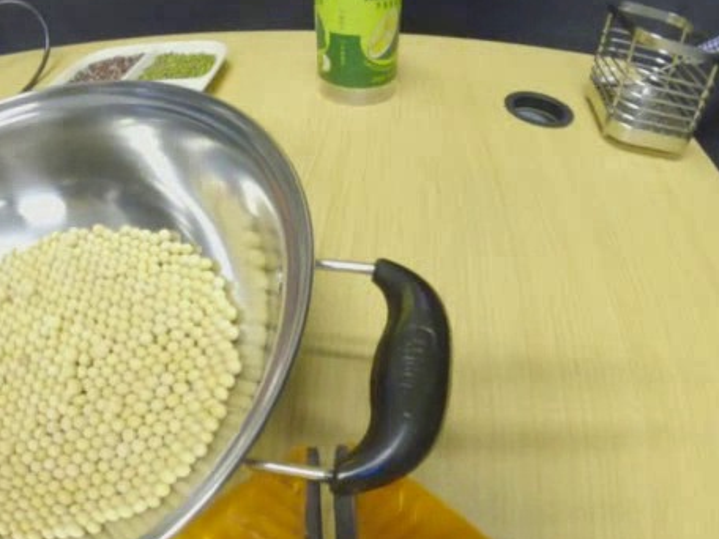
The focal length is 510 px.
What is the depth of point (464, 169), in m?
0.303
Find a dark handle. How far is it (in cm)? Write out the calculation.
Pixel: (410, 364)
Edges: (371, 378), (447, 393)
Span in pixels = sqrt((447 - 371)^2 + (393 - 378)^2) = 77 px
Real span: about 2.0 cm
Depth = focal length * real span / span in pixels = 510 * 2.0 / 77 = 13.2 cm
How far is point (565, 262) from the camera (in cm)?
24.2
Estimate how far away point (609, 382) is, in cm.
18.9
